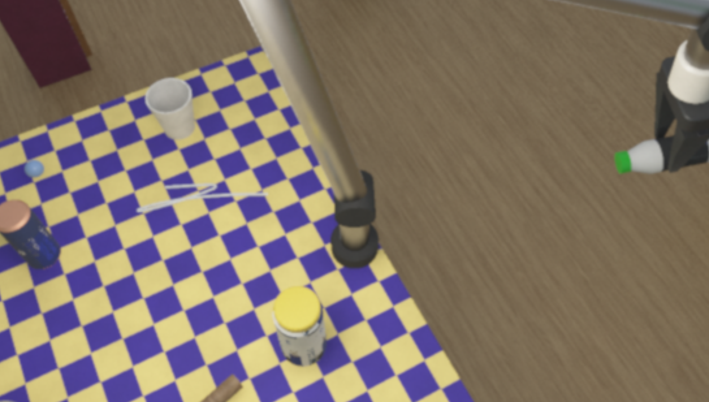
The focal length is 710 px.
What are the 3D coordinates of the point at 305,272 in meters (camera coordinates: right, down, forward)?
(-0.077, 0.113, 1.130)

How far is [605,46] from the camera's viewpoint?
253.6cm

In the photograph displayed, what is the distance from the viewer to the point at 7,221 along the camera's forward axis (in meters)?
1.026

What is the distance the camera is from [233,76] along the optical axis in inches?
52.53

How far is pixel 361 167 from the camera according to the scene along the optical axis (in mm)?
2276

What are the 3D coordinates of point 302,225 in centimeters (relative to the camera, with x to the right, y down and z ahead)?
(-8.5, 4.0, 117.3)

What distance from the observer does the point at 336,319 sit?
1.091 m

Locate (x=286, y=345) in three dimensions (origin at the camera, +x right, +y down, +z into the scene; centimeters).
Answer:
(-9.2, 19.7, 98.2)

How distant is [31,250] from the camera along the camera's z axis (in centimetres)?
107.9

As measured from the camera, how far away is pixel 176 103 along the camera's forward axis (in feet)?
4.128

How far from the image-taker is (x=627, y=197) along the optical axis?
221.5cm

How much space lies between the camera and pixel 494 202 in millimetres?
2207
